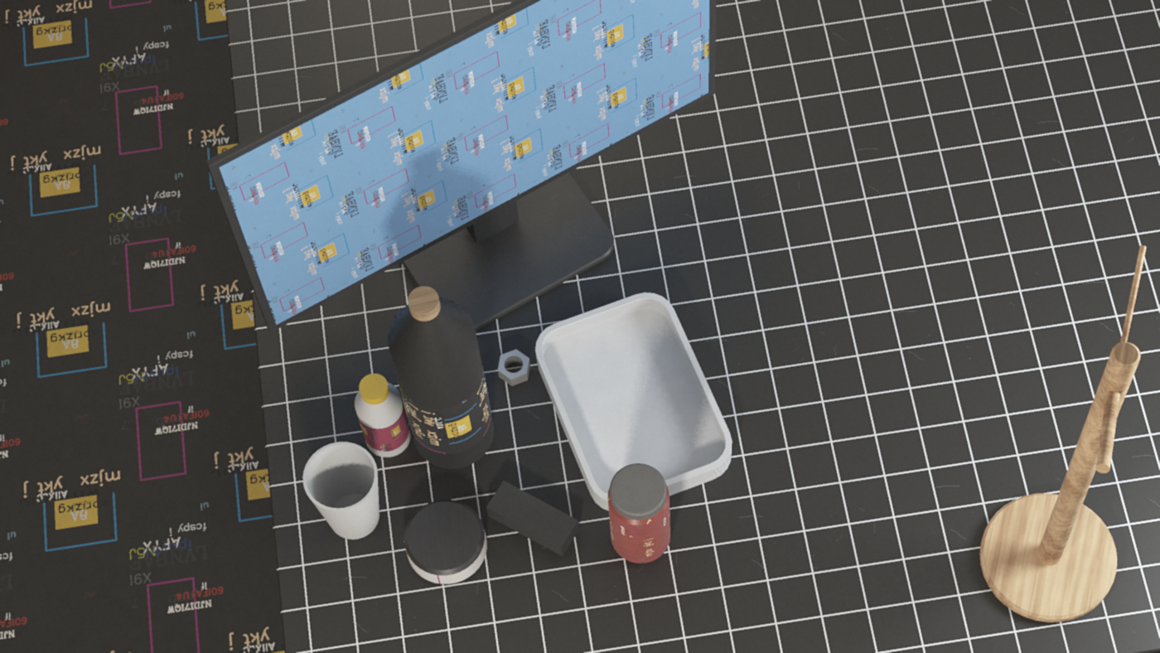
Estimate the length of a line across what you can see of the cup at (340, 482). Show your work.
Real size ~ 10.4 cm
Opposite edges: (338, 443), (343, 537)
Size in the image = sqrt((343 - 338)**2 + (537 - 443)**2) = 94 px
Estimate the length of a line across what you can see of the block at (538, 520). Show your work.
Real size ~ 9.6 cm
Opposite edges: (493, 496), (571, 539)
Size in the image = sqrt((571 - 493)**2 + (539 - 496)**2) = 89 px
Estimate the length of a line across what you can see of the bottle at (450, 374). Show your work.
Real size ~ 8.5 cm
Opposite edges: (399, 385), (482, 368)
Size in the image = sqrt((482 - 399)**2 + (385 - 368)**2) = 85 px
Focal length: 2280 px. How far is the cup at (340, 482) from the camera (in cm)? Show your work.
Depth = focal length * real size / size in the image = 2280 * 10.4 / 94 = 252.3 cm
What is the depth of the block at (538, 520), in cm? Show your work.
Depth = focal length * real size / size in the image = 2280 * 9.6 / 89 = 245.9 cm
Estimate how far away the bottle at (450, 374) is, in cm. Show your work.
Depth = focal length * real size / size in the image = 2280 * 8.5 / 85 = 228.0 cm
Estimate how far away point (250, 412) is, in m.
3.446
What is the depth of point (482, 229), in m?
2.553
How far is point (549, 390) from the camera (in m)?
2.474
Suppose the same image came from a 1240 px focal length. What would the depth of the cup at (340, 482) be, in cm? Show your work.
Depth = focal length * real size / size in the image = 1240 * 10.4 / 94 = 137.2 cm
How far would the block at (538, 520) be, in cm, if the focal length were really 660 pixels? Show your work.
Depth = focal length * real size / size in the image = 660 * 9.6 / 89 = 71.2 cm
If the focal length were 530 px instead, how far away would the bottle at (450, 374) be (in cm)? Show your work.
Depth = focal length * real size / size in the image = 530 * 8.5 / 85 = 53.0 cm
